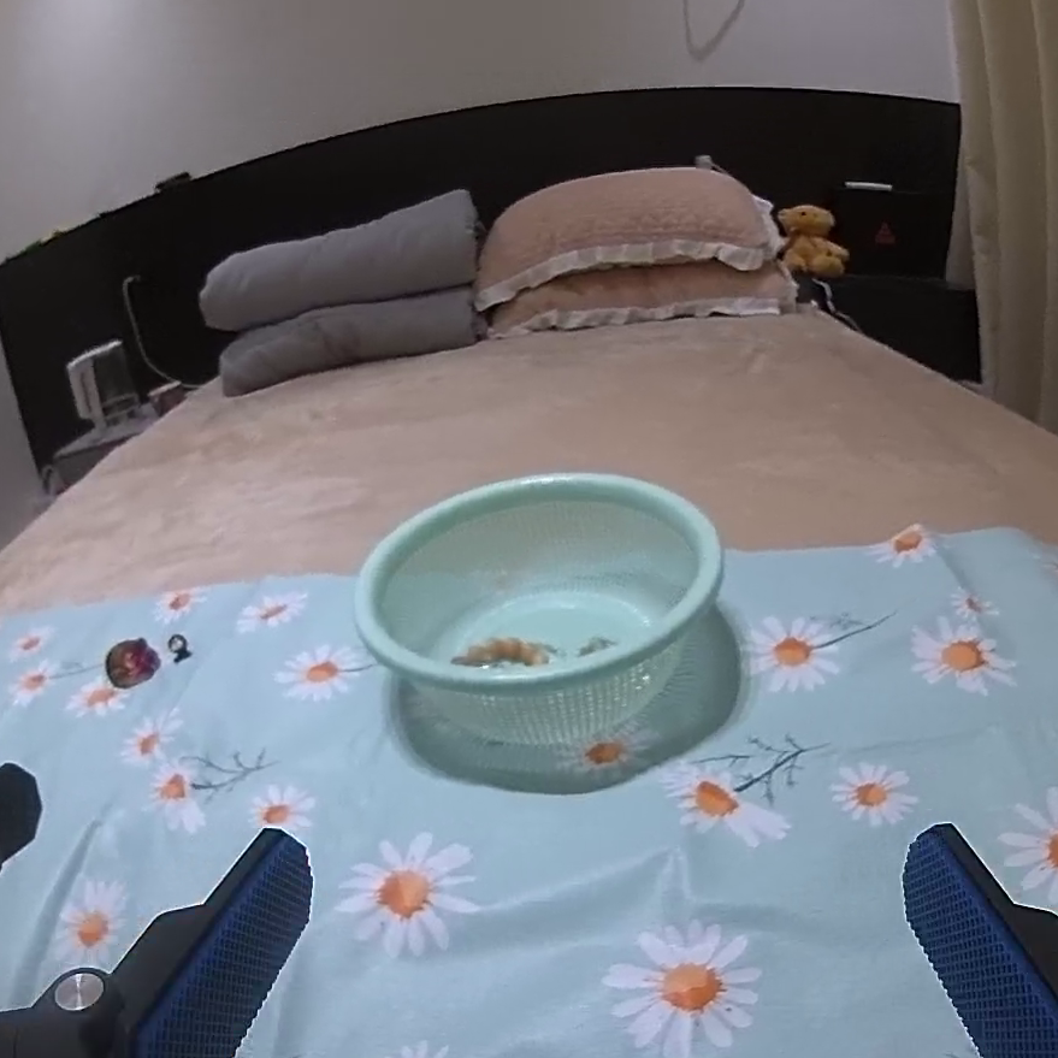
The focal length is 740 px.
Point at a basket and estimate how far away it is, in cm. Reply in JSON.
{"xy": [589, 568], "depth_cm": 52.1}
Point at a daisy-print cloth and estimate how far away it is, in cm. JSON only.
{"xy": [602, 1035], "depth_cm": 25.5}
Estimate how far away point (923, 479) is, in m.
0.638
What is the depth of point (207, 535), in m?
0.722
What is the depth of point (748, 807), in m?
0.339
